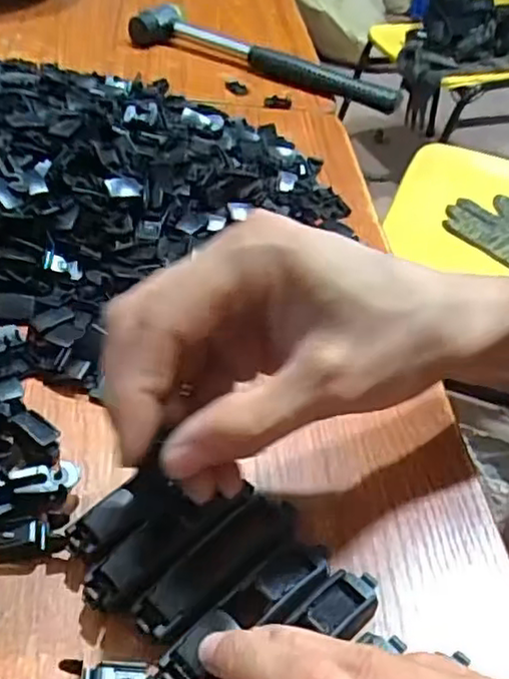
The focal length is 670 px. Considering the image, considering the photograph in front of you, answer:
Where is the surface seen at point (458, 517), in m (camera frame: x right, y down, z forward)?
(0.081, 0.071, 0.264)

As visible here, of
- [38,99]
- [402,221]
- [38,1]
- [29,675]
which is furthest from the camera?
[402,221]

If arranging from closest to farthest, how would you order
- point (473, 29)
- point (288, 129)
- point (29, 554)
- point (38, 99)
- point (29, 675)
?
point (29, 675)
point (29, 554)
point (38, 99)
point (288, 129)
point (473, 29)

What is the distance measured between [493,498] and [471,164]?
69.5 centimetres

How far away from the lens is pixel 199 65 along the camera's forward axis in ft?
1.95

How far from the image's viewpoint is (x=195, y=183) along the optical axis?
390mm

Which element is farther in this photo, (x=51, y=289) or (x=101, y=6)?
(x=101, y=6)

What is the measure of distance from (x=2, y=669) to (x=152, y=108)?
34.2 centimetres

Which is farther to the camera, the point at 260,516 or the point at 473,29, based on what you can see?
the point at 473,29

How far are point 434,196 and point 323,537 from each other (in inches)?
29.23

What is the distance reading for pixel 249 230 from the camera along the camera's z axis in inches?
7.43

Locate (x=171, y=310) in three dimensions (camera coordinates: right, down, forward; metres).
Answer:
(-0.023, -0.008, 0.186)

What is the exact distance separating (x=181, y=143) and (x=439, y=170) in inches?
24.41

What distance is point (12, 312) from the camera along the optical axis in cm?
31.3

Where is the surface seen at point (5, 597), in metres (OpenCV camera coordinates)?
(-0.084, 0.087, 0.216)

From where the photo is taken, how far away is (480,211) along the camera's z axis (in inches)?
35.28

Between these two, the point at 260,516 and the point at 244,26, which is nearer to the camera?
the point at 260,516

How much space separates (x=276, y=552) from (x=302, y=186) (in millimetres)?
267

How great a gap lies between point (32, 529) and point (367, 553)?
123 mm

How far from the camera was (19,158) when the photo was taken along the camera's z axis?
35.2 centimetres

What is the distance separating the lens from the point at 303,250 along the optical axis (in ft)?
0.62

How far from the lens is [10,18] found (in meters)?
0.61

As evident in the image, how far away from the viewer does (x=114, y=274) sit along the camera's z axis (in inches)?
13.05
